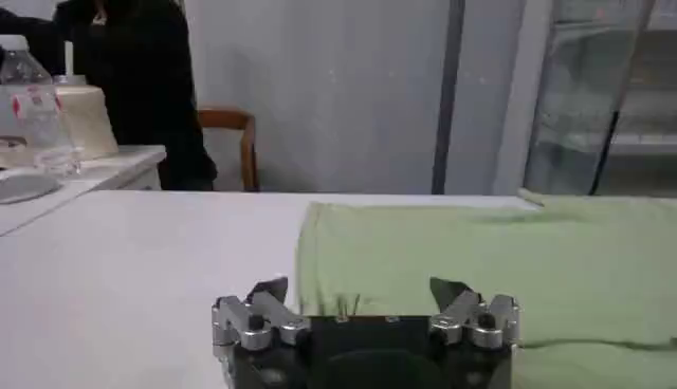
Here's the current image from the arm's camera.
Quick check: how far is pixel (349, 88) from pixel (376, 70)? I need it in m.
About 0.15 m apart.

Compute the depth of pixel (55, 245) in camera coordinates. I need it in m.
It's roughly 0.40 m from the lens.

how far away is pixel (233, 31) from the camera in this shot
I need it in m.
The depth is 1.62 m.

pixel (543, 228) vs pixel (438, 31), which is further away
Pixel (438, 31) is more distant.

Along the viewing direction, how far away is pixel (376, 70)? I need it in m.
1.67 m.

Depth reading at pixel (58, 312)? I need it in m.
It's about 0.29 m away.

Give the depth of pixel (349, 88) relative to the camera. I need it in m.
I'd estimate 1.70 m.

